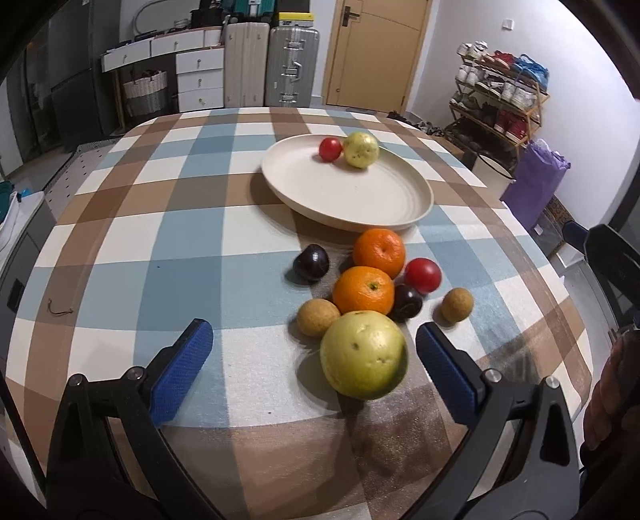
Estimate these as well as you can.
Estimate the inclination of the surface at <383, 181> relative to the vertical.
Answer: ~88°.
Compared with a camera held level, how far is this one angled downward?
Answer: ~49°.
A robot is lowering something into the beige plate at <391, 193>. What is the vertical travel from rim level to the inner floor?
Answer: ~0.025 m.
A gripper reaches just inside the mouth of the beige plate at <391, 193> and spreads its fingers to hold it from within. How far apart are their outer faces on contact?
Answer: ~0.181 m.
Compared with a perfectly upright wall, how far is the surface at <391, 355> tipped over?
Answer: ~69°.
